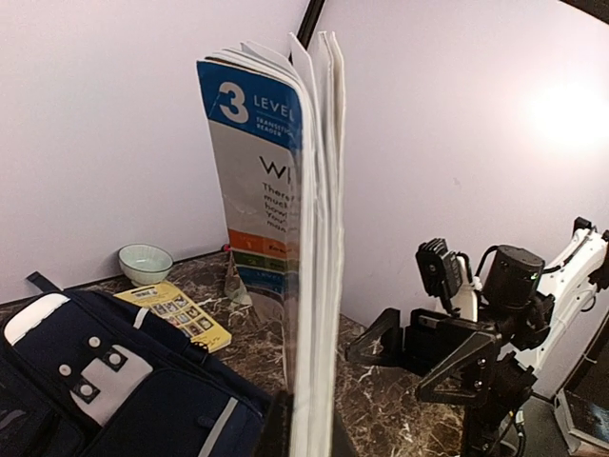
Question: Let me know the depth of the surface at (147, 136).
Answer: 22.2 in.

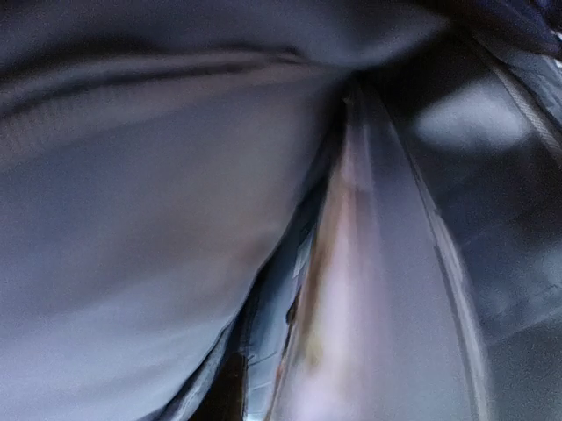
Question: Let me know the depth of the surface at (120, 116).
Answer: 2.7 in.

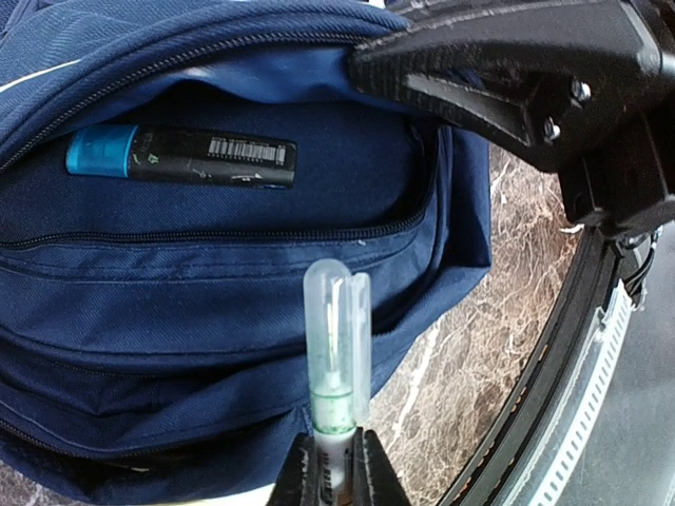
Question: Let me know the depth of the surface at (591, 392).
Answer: 10.5 in.

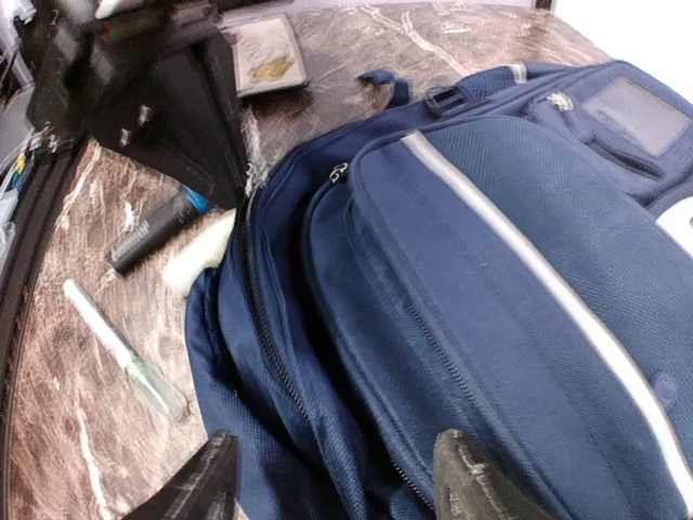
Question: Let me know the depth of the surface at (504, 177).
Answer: 6.8 in.

